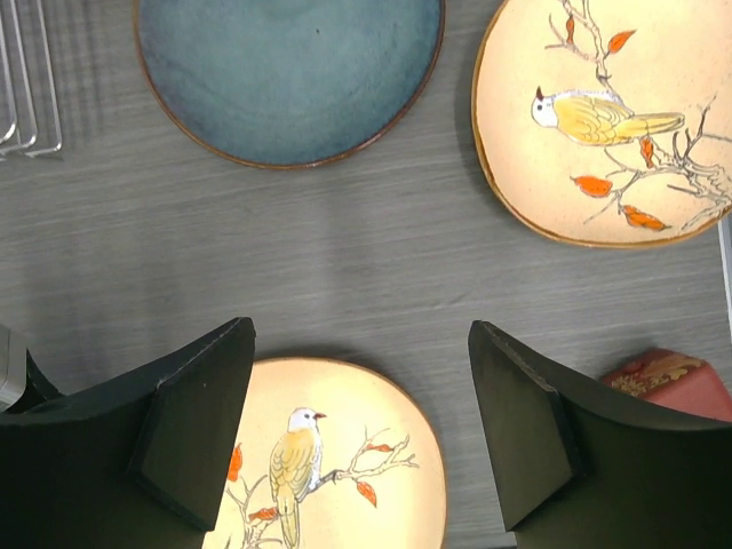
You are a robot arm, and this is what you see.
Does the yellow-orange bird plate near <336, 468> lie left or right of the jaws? From what I can see, left.
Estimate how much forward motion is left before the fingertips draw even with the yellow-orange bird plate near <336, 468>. Still 1.7 cm.
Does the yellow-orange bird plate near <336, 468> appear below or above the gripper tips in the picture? The yellow-orange bird plate near <336, 468> appears below the gripper tips in the picture.
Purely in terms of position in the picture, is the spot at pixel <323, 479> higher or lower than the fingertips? The spot at pixel <323, 479> is lower in the picture.
